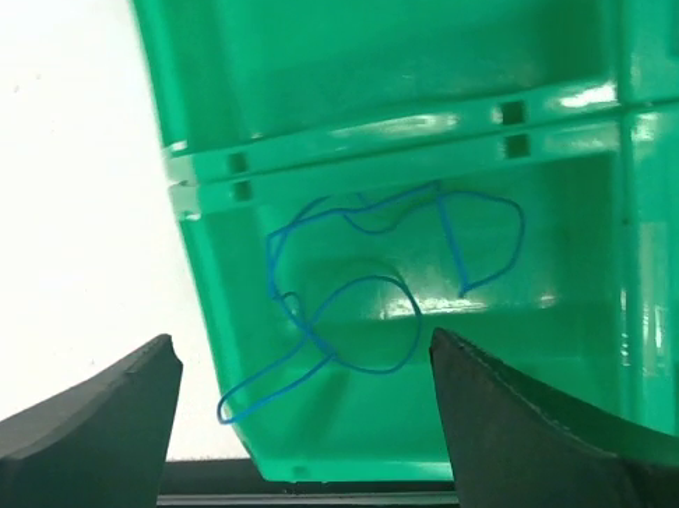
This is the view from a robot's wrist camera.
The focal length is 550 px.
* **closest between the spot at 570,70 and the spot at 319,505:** spot at 570,70
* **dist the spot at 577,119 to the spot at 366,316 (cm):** 14
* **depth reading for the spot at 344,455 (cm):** 21
